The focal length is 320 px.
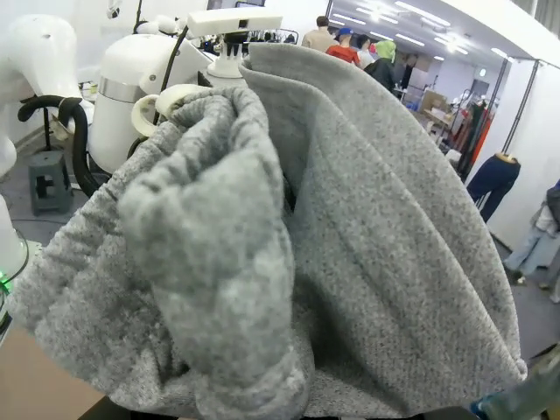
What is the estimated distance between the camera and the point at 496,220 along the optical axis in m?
3.060

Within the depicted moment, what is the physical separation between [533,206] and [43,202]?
4579 millimetres

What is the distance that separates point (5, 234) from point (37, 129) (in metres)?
3.218

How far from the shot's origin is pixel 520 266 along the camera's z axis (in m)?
2.491

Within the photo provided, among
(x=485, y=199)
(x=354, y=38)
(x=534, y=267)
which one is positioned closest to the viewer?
(x=534, y=267)

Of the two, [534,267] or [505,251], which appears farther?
[505,251]

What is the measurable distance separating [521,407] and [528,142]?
280.5 cm

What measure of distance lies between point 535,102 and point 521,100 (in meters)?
0.251

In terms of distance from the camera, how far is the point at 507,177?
7.798 feet

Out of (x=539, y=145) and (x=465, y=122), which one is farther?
(x=465, y=122)

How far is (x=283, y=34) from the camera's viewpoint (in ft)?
12.039

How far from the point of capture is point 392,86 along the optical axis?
3669 mm

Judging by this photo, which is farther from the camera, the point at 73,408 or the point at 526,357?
the point at 526,357

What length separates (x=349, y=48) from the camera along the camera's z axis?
3455mm

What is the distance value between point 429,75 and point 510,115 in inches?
133.59

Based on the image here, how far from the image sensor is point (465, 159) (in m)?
4.085

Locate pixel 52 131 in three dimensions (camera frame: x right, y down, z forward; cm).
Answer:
(-251.5, -95.9, 277.1)

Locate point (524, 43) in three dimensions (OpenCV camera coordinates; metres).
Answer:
(3.245, -2.326, 2.808)

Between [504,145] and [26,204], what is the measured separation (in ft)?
15.974

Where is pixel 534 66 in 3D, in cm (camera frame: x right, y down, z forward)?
(288.5, -172.2, 244.7)

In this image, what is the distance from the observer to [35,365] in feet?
1.372

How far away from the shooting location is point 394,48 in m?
3.339

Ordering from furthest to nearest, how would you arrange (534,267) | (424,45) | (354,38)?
(424,45) → (354,38) → (534,267)
